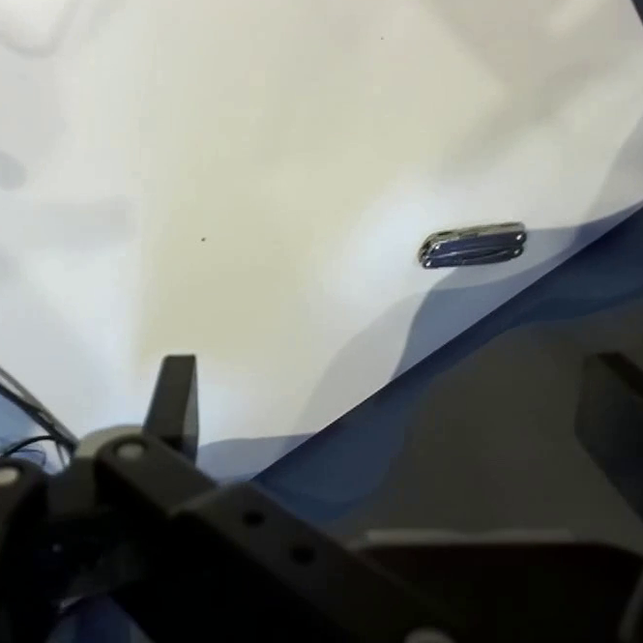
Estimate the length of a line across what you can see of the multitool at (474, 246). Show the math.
Actual span ≈ 10.0 cm
Opposite edges: (418, 253), (526, 240)
Span in the image = √((526 - 418)² + (253 - 240)²) = 109 px
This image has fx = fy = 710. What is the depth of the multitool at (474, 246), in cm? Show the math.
Distance = focal length × actual span / span in the image = 710 × 10.0 / 109 = 65.1 cm
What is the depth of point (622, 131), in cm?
61.1
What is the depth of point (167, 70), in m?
0.526
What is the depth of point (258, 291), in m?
0.662
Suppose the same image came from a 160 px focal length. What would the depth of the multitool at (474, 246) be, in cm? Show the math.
Distance = focal length × actual span / span in the image = 160 × 10.0 / 109 = 14.7 cm
